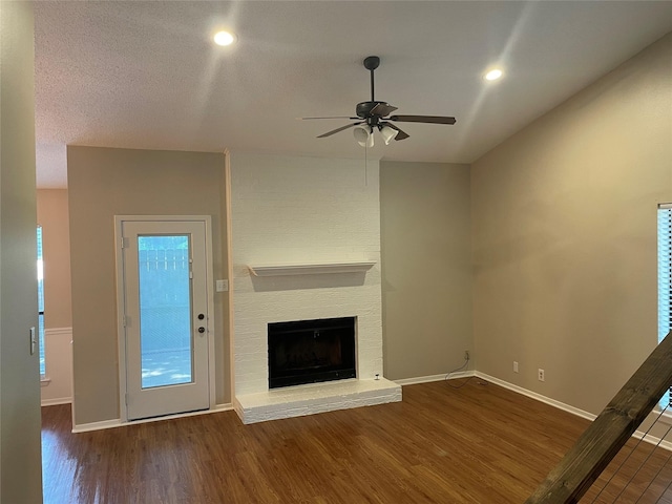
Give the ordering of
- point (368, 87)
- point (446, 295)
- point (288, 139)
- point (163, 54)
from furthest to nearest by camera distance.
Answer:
point (446, 295)
point (288, 139)
point (368, 87)
point (163, 54)

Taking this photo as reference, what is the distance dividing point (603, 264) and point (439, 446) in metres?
2.27

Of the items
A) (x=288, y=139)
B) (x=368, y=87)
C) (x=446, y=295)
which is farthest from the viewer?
(x=446, y=295)

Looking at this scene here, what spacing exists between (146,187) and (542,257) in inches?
167

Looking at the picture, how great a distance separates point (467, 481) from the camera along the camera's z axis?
3.46 meters

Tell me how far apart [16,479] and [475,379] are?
17.2ft

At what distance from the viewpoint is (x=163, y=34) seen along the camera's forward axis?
304 cm

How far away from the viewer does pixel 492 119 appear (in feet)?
16.2

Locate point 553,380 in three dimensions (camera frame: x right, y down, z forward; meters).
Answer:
(2.30, 1.36, 4.98)

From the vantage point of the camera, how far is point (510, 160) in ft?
18.1

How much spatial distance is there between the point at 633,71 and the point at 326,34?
277 centimetres

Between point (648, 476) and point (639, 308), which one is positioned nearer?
point (648, 476)

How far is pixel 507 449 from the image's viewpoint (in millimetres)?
3967

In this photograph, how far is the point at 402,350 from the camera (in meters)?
5.89

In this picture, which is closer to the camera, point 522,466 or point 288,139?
point 522,466

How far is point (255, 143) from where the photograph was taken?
490 centimetres

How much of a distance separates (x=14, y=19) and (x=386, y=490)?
11.2ft

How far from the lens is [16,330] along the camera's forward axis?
1896 mm

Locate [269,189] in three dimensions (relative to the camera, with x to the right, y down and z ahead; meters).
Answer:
(-0.73, -0.68, 5.17)

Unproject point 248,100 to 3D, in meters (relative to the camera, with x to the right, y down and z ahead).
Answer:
(-0.75, -1.30, 4.04)

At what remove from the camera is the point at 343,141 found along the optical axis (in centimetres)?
510

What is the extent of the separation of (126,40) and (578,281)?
4.42 metres

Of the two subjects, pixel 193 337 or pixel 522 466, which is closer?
pixel 522 466
